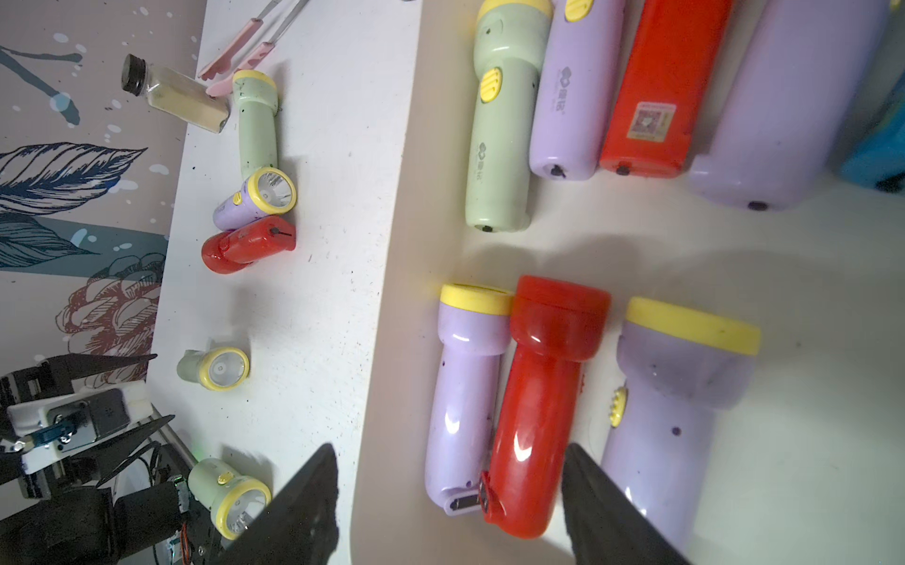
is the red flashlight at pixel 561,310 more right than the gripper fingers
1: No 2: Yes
2: Yes
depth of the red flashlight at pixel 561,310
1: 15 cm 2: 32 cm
1: 15 cm
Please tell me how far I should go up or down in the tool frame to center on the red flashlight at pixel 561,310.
Up by 1 cm.
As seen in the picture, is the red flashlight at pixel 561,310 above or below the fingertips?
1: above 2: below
1: above
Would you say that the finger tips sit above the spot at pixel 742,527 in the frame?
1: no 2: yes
2: yes
